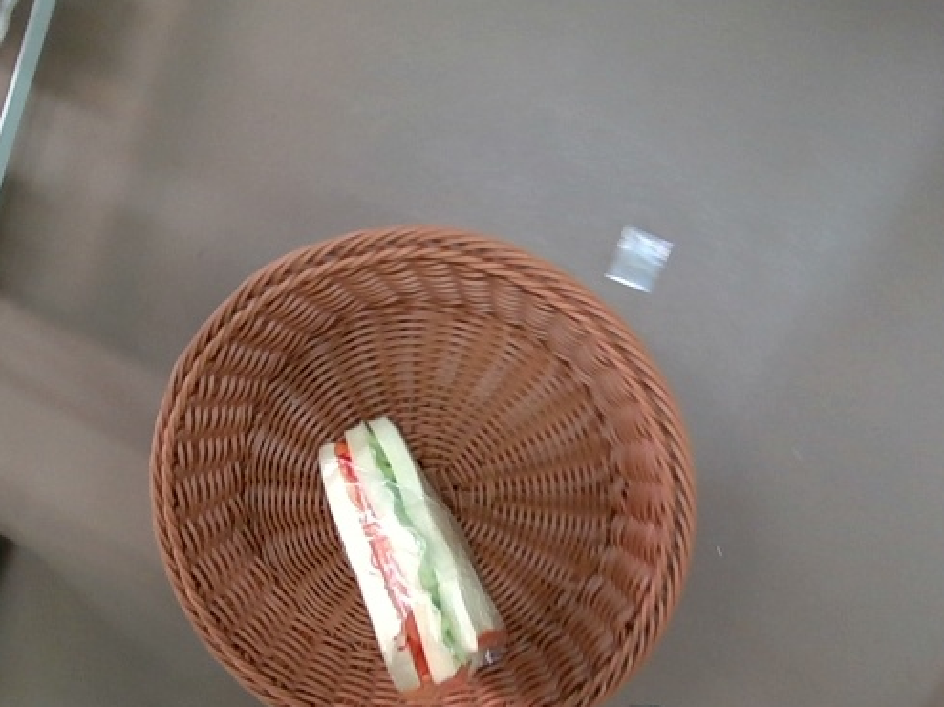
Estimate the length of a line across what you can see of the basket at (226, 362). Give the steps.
Physical size ≈ 29.1 cm
Opposite edges: (151, 492), (692, 492)
Size in the image = 692 - 151 = 541 px
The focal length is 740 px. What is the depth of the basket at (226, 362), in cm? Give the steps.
Depth = focal length × physical size / size in the image = 740 × 29.1 / 541 = 39.8 cm
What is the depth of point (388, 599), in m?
0.356
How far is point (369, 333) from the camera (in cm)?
42.1
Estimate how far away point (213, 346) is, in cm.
38.7
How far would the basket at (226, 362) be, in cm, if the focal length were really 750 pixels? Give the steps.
Depth = focal length × physical size / size in the image = 750 × 29.1 / 541 = 40.3 cm
